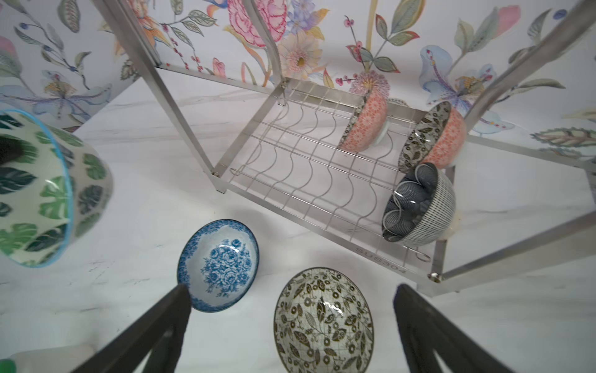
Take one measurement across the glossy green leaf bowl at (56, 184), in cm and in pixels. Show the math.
True span: about 9.9 cm
Edges: (56, 128), (56, 259)
Apparent span = 259 - 128 = 131 px
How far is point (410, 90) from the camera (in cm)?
46.6
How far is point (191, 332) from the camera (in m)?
0.30
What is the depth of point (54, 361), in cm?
25.5
